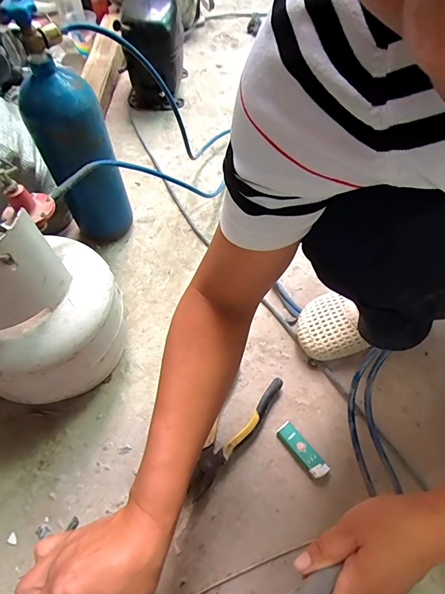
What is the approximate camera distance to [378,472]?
472 millimetres

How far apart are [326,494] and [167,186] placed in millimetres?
645

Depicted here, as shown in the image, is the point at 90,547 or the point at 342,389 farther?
the point at 342,389

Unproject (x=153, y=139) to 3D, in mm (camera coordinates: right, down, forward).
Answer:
(-165, -374, 847)

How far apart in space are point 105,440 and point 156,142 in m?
0.671

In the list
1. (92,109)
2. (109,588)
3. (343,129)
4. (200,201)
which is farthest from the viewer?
(200,201)

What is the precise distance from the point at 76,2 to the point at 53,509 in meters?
1.244

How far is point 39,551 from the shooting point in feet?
1.034

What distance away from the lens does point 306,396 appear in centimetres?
53.5

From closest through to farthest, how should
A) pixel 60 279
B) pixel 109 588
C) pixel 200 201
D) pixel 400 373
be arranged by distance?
pixel 109 588 → pixel 60 279 → pixel 400 373 → pixel 200 201

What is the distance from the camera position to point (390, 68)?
0.520 feet

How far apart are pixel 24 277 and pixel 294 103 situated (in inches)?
11.80

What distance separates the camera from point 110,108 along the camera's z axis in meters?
0.895

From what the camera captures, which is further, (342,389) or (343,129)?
(342,389)

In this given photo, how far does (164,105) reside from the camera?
879 mm

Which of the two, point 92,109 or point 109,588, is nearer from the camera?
point 109,588

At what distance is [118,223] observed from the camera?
67.0cm

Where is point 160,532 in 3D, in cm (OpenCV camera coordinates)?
(-5.1, 19.4, 29.3)

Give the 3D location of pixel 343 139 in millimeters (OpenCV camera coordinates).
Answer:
(61, -79, 180)

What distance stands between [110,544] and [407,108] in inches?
14.03

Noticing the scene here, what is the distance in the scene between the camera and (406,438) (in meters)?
0.509

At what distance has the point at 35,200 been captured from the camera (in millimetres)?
405

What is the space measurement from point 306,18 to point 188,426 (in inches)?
11.82
